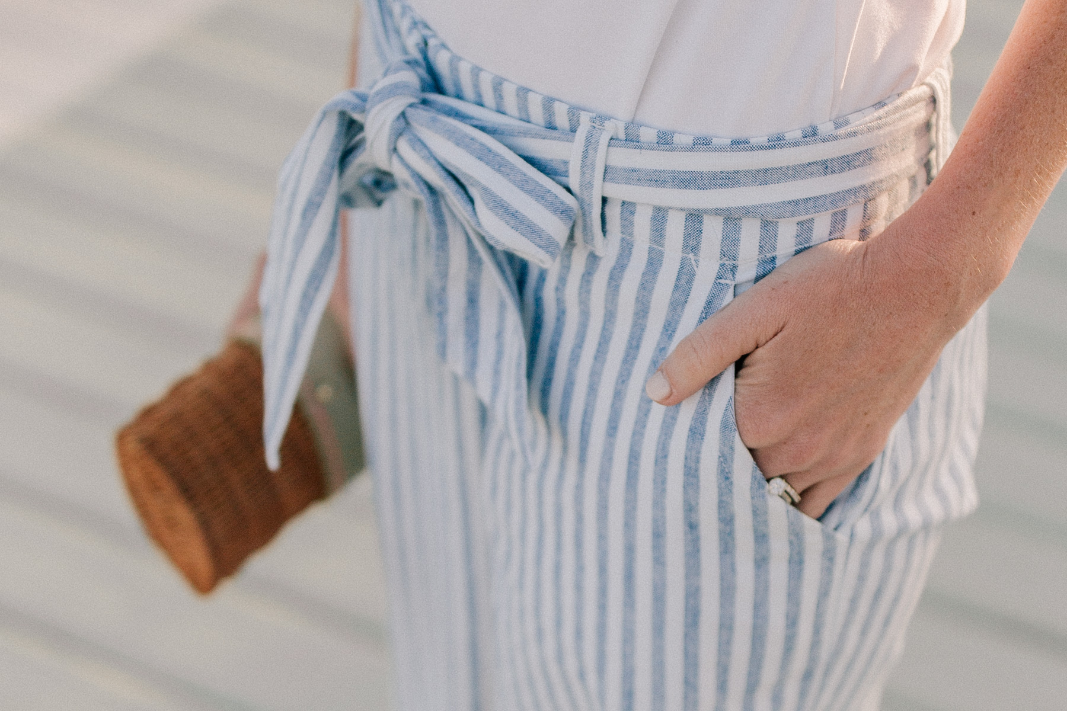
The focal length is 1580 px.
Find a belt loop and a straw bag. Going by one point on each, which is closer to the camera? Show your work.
Belt loop: at (591, 175), depth ≈ 64.7 cm
Straw bag: at (229, 460), depth ≈ 94.3 cm
Compare the depths: 64.7 < 94.3
Answer: belt loop
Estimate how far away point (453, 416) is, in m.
0.803
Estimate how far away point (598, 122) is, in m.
0.643
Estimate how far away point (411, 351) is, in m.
0.814
